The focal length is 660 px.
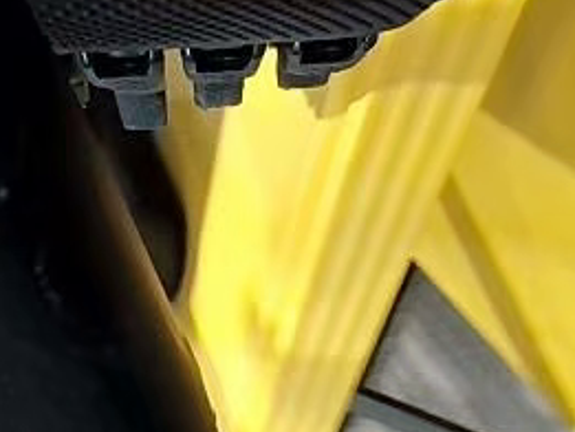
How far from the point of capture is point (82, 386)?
0.063 meters

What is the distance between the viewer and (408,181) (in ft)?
0.962

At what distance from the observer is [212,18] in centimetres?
7.5

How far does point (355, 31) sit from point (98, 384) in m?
0.049

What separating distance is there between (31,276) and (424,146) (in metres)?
0.245

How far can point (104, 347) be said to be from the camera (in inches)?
2.48

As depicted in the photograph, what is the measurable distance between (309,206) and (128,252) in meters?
0.232

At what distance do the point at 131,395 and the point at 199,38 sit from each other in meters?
0.041

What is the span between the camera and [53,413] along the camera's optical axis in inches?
2.44

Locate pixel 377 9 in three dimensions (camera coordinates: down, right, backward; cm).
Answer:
(-2.2, 0.9, -7.7)

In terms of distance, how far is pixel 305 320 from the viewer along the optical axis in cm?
31.7

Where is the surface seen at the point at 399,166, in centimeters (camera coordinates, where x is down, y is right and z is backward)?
(-2.0, 4.4, -28.8)

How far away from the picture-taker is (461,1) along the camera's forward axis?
25.8cm

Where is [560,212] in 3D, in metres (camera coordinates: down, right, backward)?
(0.000, 0.237, -0.658)

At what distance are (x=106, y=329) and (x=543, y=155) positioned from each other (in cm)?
66.3

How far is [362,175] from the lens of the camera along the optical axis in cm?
28.4

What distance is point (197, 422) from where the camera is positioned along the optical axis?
3.05 inches
